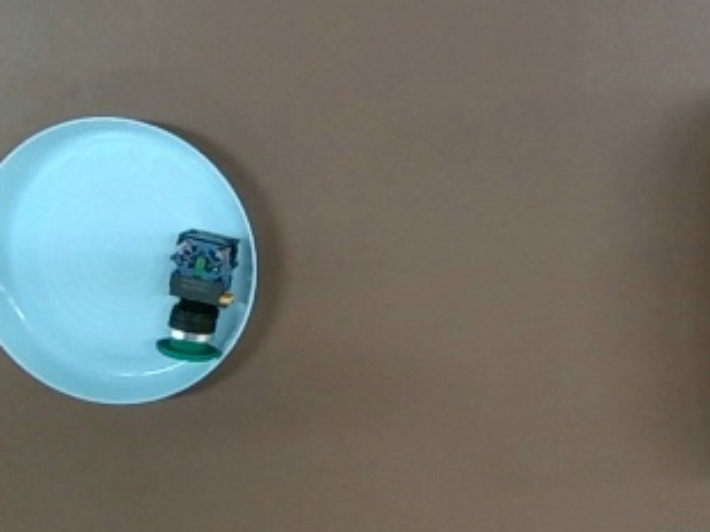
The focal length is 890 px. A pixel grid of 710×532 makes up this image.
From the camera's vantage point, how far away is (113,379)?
61.1 cm

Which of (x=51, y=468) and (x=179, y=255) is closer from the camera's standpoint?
(x=179, y=255)

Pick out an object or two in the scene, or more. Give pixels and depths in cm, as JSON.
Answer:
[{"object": "light blue plate", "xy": [83, 260], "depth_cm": 60.3}]

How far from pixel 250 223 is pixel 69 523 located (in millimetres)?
249

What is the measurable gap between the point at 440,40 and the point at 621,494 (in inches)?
12.67

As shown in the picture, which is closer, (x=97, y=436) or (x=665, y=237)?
(x=665, y=237)

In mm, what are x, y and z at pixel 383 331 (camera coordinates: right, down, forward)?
(20, 42, 588)

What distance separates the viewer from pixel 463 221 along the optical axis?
0.566 meters

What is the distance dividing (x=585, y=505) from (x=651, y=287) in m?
0.155

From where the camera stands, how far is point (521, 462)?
592 millimetres

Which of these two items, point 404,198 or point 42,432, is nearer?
point 404,198

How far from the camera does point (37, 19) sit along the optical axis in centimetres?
57.9

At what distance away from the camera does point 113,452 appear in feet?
2.067

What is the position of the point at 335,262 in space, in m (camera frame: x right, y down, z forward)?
(-0.011, -0.003, 0.583)

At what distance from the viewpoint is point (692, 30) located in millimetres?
523

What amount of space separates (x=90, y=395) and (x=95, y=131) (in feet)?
0.559

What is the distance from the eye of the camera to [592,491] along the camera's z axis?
589 mm

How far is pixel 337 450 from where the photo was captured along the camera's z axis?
1.994ft
